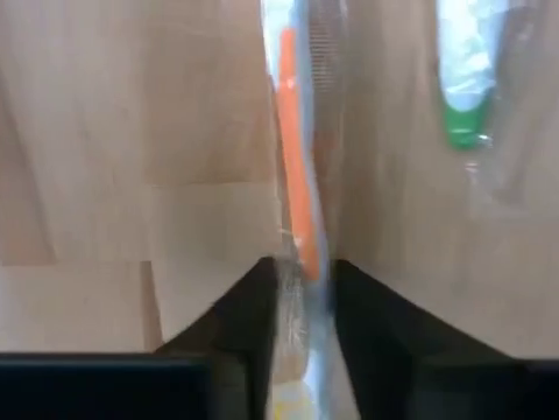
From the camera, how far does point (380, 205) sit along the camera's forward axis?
0.298 feet

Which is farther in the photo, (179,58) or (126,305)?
(126,305)

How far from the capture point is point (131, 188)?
0.089 m

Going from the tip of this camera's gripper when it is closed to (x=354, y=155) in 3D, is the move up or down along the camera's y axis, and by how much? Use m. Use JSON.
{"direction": "up", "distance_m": 0.032}

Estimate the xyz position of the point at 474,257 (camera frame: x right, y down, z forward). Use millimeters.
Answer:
(49, 12, 96)

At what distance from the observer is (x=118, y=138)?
0.277 ft

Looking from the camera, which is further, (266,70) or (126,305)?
(126,305)

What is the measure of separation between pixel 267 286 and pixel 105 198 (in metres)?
0.044

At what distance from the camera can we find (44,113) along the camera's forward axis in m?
0.082

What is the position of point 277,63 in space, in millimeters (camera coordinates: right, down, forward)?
(0, -30, 77)

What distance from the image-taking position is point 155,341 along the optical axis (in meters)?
0.105

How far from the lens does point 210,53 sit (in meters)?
0.078

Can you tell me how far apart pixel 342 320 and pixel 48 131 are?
0.081 meters

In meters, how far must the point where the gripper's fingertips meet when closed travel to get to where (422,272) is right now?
0.033

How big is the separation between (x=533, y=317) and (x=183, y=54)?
0.363ft

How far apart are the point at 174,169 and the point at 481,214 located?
7.4 cm

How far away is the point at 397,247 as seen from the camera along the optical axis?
0.311ft

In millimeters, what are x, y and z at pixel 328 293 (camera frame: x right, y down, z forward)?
(12, 21, 94)

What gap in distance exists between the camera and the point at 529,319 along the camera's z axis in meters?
0.103

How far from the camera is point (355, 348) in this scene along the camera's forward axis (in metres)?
0.083

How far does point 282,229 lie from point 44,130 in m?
0.059

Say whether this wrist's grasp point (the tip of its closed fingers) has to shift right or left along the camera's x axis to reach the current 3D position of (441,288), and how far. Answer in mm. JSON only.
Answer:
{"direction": "right", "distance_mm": 36}

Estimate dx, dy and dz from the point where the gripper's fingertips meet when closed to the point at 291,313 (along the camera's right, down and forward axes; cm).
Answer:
(-0.3, 0.6, -1.3)

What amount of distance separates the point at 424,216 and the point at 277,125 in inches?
1.64
